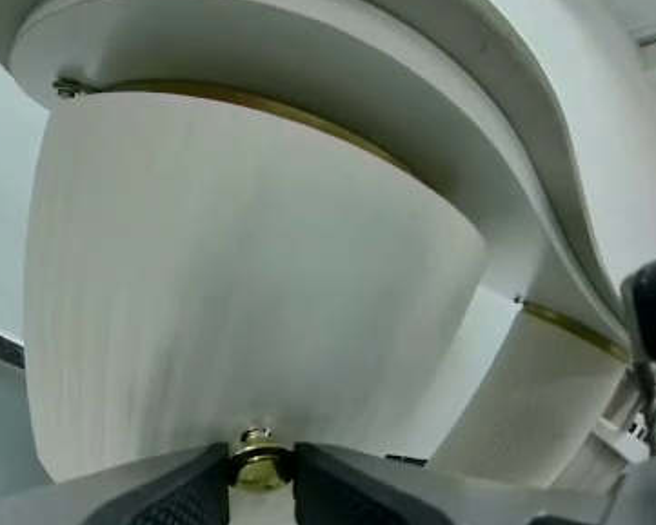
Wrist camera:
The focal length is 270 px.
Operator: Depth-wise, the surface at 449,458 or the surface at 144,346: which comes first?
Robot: The surface at 144,346 is closest.
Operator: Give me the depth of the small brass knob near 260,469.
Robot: The small brass knob near 260,469 sits about 8.8 centimeters away.
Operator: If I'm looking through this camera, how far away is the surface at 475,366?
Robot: Close to 65.8 centimeters.
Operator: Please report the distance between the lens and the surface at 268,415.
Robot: 10.4 centimeters or so.
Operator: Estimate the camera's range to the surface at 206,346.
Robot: Looks like 9.6 centimeters.
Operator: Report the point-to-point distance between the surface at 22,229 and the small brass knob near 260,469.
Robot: Roughly 98.8 centimeters in a straight line.
